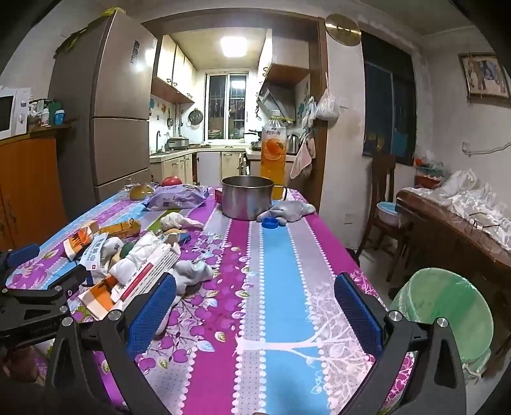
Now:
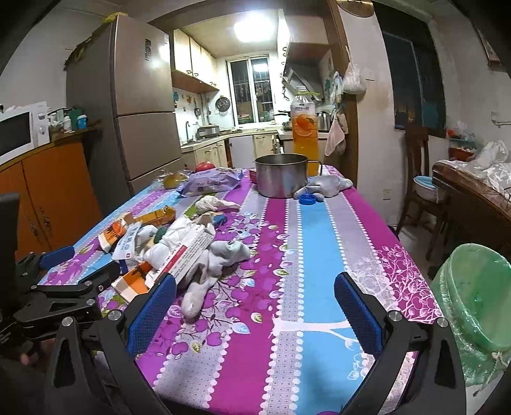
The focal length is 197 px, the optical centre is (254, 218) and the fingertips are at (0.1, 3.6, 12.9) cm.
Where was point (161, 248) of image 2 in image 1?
[128, 264]
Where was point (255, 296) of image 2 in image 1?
[217, 316]
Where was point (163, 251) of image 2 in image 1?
[129, 266]
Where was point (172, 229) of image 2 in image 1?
[139, 245]
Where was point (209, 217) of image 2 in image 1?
[176, 237]
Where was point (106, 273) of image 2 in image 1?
[73, 277]
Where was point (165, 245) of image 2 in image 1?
[132, 261]
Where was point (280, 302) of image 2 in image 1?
[242, 322]
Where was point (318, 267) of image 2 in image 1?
[279, 290]
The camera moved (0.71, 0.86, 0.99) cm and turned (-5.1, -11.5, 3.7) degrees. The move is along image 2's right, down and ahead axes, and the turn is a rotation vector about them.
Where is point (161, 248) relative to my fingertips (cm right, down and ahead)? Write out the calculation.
Match in image 1: (128, 264)
Lens distortion: too large to triangulate
Depth ≈ 24.3 cm
Right of the camera ≈ -12.6 cm
Down from the camera ≈ 4.1 cm
Offset = (right, down, depth) − fingertips = (-12.6, 4.1, 24.3) − (0.1, 3.6, 12.9) = (-12.7, 0.5, 11.4) cm
Between the fingers? no
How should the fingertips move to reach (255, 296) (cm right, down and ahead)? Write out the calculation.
Match in image 1: (217, 316)
Lens distortion: too large to triangulate
Depth ≈ 23.0 cm
Right of the camera ≈ 0.0 cm
Down from the camera ≈ 9.7 cm
Offset = (right, down, depth) − fingertips = (0.0, 9.7, 23.0) − (0.1, 3.6, 12.9) = (-0.1, 6.1, 10.1) cm
Between the fingers? no
